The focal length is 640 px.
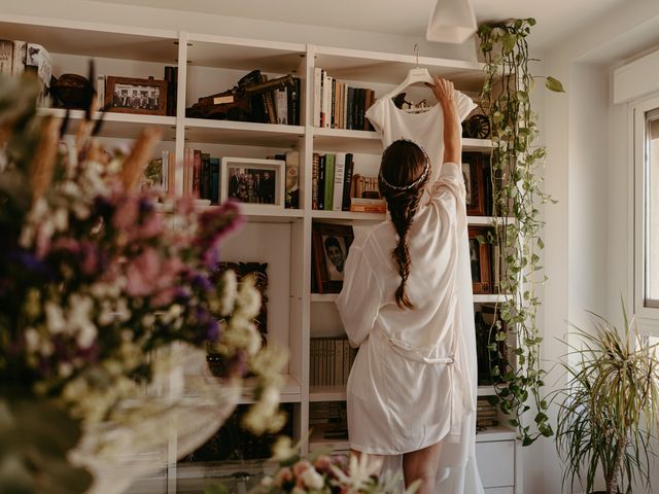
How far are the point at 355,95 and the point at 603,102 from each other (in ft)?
4.64

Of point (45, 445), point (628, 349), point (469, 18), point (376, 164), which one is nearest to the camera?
point (45, 445)

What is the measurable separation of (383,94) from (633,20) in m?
1.22

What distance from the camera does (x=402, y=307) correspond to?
7.80 ft

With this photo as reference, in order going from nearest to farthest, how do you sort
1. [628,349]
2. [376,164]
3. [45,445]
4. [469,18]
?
[45,445] → [469,18] → [628,349] → [376,164]

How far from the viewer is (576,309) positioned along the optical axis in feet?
11.0

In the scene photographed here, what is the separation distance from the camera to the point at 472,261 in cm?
315

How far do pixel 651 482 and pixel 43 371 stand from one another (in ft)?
10.7

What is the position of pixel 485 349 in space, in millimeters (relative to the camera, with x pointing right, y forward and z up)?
(785, 3199, -516)

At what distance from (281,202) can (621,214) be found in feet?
5.98

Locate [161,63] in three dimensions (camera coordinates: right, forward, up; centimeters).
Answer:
(-82, 310, 90)

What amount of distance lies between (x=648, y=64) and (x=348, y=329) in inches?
76.9

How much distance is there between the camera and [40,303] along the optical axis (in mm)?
580

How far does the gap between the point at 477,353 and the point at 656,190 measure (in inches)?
47.4

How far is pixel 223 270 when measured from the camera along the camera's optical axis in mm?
3080

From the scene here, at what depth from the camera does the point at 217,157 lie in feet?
10.3

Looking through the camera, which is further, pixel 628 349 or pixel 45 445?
pixel 628 349

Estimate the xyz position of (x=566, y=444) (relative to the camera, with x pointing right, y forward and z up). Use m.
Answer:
(1.26, 3.37, -1.05)

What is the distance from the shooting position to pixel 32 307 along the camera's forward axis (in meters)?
0.57

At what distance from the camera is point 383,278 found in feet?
7.71

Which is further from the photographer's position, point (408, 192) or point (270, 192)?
point (270, 192)

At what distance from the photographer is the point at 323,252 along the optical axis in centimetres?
301
